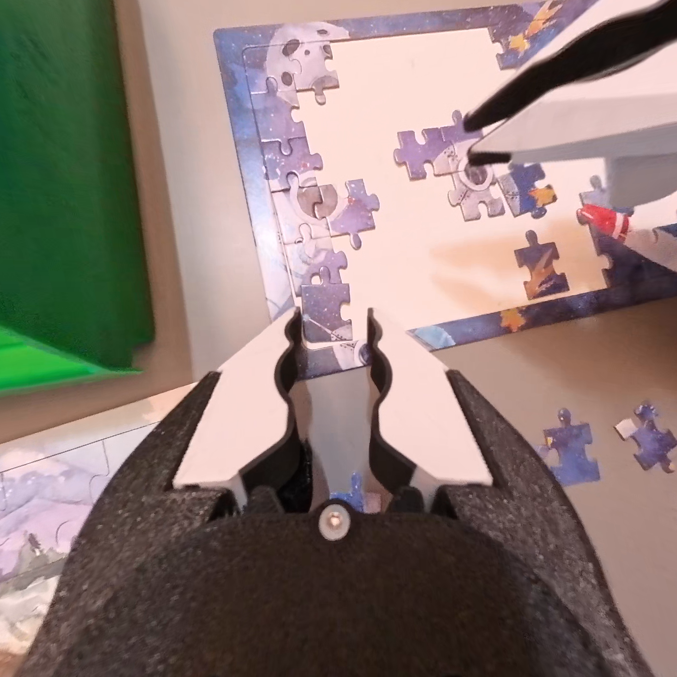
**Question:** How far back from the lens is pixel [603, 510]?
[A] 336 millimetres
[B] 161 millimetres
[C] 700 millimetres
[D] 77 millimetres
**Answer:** B

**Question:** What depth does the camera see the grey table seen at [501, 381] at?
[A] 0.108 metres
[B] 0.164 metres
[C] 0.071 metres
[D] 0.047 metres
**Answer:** B

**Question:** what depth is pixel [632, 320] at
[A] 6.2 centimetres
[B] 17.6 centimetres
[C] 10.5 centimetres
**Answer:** B

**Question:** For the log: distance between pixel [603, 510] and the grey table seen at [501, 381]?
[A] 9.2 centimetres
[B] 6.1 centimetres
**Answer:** A

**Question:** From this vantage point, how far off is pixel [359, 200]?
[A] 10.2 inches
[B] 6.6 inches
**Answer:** B

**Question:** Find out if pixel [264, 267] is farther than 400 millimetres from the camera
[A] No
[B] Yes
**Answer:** A

